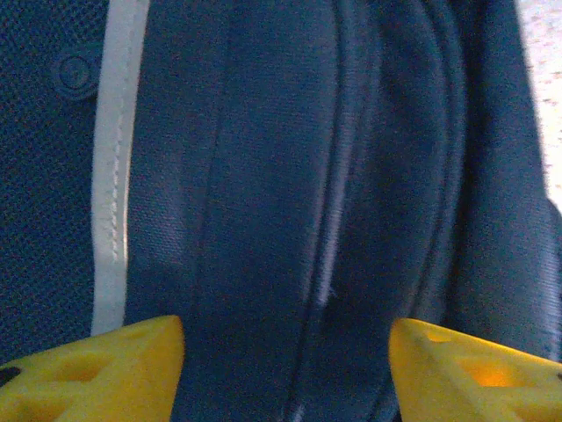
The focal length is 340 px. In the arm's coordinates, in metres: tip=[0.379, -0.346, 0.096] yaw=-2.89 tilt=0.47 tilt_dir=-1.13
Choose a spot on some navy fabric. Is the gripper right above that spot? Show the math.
Navy fabric: pixel (263, 176)
Where the gripper would land: (285, 335)
Offset right in the picture ≈ -0.006 m
Offset up in the picture ≈ 0.043 m
Picture right, in the arm's axes = (cos(yaw), sin(yaw)) = (cos(-2.89), sin(-2.89)) = (-0.969, -0.249)
Picture up, in the arm's axes = (-sin(yaw), cos(yaw)) = (0.249, -0.969)
Move = offset right · picture right + offset up · picture up = -0.006 · (-0.969, -0.249) + 0.043 · (0.249, -0.969) = (0.017, -0.040) m
Goal = tip + move = (0.379, -0.346) + (0.017, -0.040) = (0.396, -0.386) m
Distance to move = √(0.017² + (-0.040)²) = 0.043 m
Lined up (within 0.02 m)? 0.043 ≥ 0.02, so no
